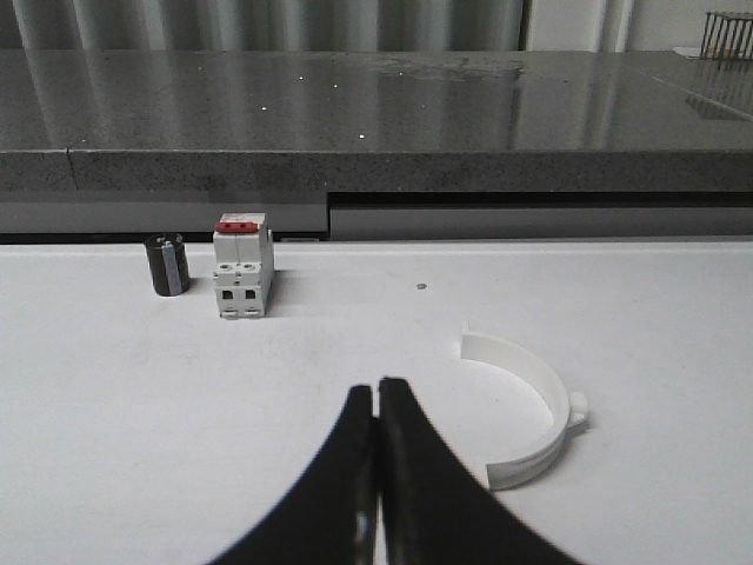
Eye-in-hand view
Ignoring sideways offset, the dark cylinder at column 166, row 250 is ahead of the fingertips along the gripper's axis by 13.9in.
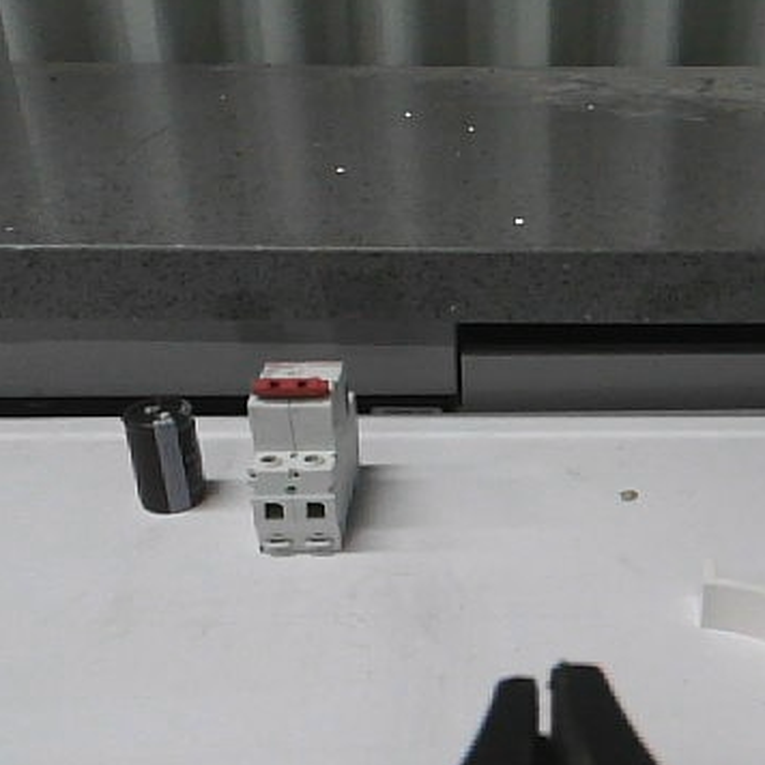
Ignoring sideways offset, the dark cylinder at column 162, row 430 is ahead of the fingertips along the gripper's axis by 13.8in.
